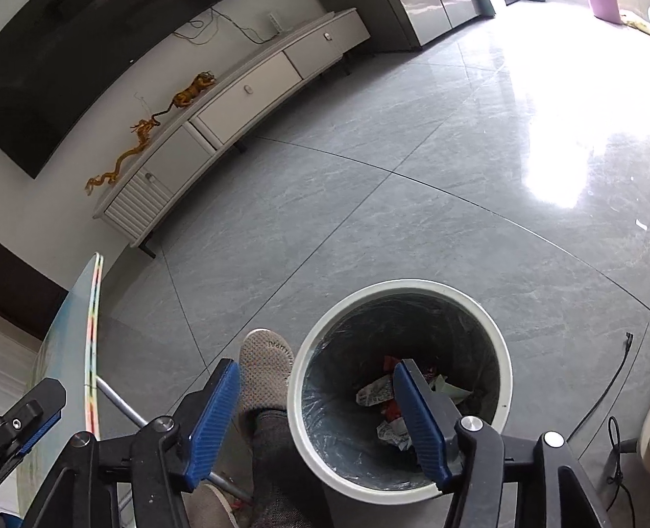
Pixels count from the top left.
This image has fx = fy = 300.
Prompt: camera to pixel (x=171, y=156) distance pls
(Unit: centimetres) Tell me briefly.
Response: Close to 123.9 cm.

Prompt: Tell me the distance between the round white lined trash bin seen at (x=316, y=347) and the grey tiled floor seen at (x=420, y=221). (Unit: centimetres) Tell me briefly.
Response: Straight line: 49.3 cm.

Prompt: How far is pixel (x=269, y=161) away from pixel (x=369, y=412), in centimetres? Answer in a sentence.
Response: My estimate is 117.5 cm.

Prompt: What distance is pixel (x=207, y=305) from the camera at, in centimetres? Tell me briefly.
Response: Around 95.1 cm.

Prompt: is pixel (x=369, y=412) further away than 25 cm from cam
Answer yes or no.
Response: Yes

Prompt: What's the straight distance from pixel (x=171, y=156) over to pixel (x=458, y=311), in centimetres? Tell me briefly.
Response: ~139.8 cm

